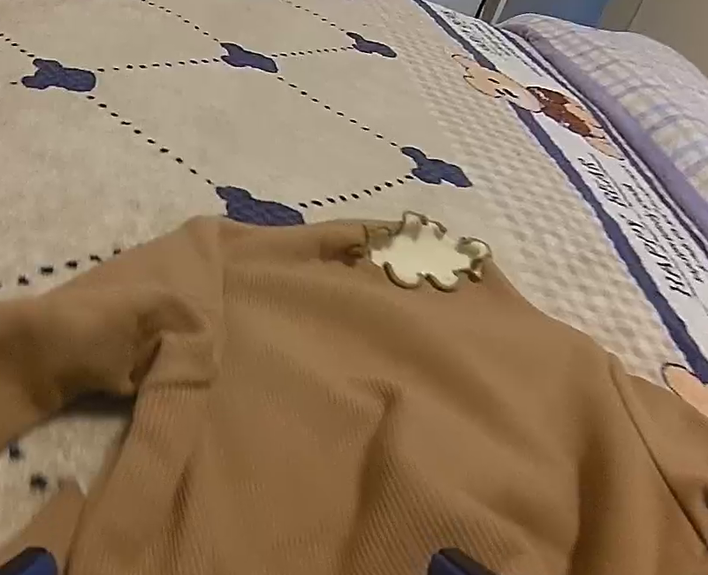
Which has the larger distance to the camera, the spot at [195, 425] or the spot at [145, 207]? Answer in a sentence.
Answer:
Checking the spot at [195, 425] against the spot at [145, 207], the farther from the camera turns out to be the spot at [145, 207].
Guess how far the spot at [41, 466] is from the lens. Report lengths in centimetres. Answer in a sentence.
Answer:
The spot at [41, 466] sits 21.1 cm from the camera.
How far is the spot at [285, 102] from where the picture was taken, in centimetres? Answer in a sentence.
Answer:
Measured from the camera, the spot at [285, 102] is 55.9 cm away.
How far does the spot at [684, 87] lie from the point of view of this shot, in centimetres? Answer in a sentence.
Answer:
The spot at [684, 87] appears at a camera distance of 112.5 cm.
